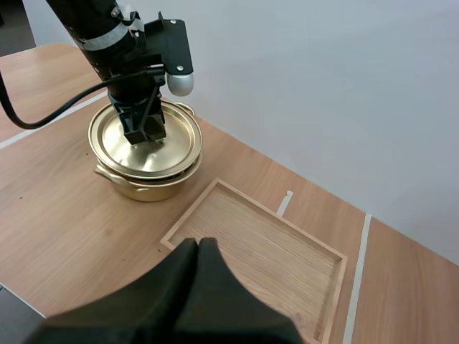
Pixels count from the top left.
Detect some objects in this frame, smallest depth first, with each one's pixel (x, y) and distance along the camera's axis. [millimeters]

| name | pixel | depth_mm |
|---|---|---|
| gold pot | [140, 190] | 398 |
| wooden tray | [287, 268] | 431 |

